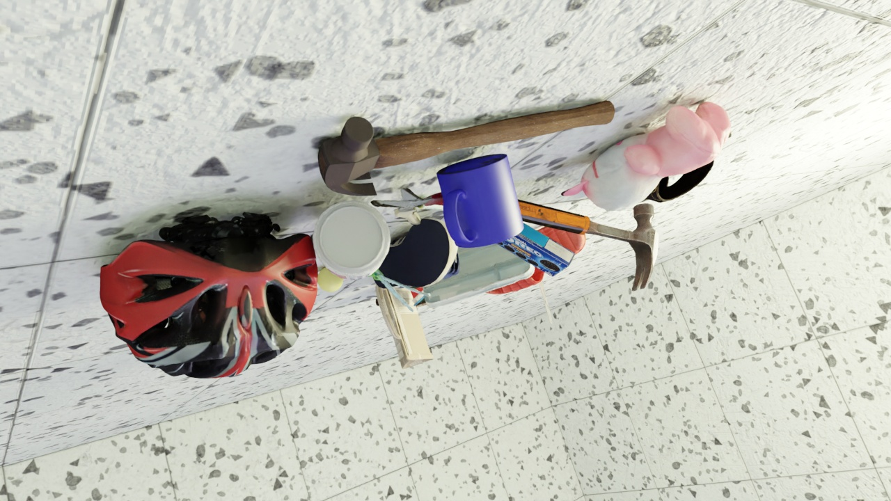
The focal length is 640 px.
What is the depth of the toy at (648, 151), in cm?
84.7
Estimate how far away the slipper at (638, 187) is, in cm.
100.4
